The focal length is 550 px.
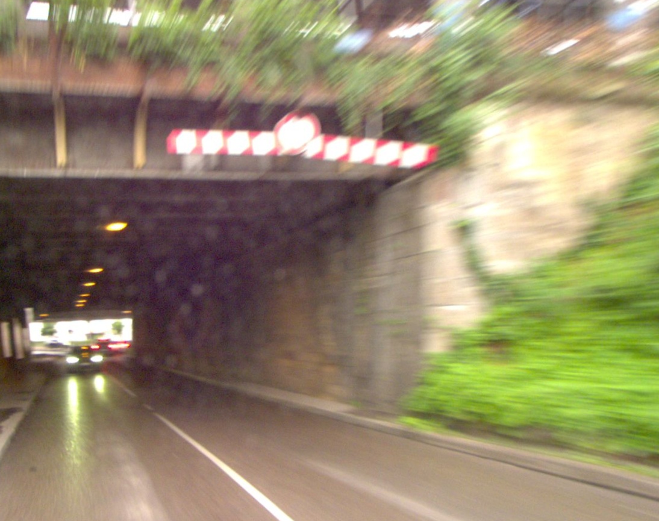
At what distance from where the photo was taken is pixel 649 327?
7951 millimetres

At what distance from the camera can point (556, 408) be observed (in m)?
6.97

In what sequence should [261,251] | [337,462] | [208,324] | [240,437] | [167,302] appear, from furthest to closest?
[167,302] → [208,324] → [261,251] → [240,437] → [337,462]

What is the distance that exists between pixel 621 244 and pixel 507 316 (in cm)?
238

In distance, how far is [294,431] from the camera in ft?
31.9

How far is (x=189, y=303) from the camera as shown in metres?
25.1

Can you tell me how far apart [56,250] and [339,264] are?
810cm

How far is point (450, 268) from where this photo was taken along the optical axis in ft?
31.5

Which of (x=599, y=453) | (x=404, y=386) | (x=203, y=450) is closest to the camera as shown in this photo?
(x=599, y=453)

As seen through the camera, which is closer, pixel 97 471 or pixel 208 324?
pixel 97 471

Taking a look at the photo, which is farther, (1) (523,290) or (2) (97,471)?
(1) (523,290)

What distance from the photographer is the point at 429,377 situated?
9194 mm

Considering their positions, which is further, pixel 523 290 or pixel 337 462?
pixel 523 290

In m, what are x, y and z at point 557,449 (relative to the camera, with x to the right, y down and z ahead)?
(2.50, 2.19, 6.82)

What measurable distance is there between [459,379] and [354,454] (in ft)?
6.45

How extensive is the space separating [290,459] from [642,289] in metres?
4.86

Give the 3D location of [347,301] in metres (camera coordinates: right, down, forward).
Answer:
(0.25, 0.86, 11.76)

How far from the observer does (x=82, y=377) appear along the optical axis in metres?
24.0

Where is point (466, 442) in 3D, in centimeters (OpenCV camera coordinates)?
(181, 252, 795)

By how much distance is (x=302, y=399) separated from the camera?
1300 cm

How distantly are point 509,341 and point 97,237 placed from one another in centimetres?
983

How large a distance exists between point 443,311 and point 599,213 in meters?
3.35

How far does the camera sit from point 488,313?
32.3 ft
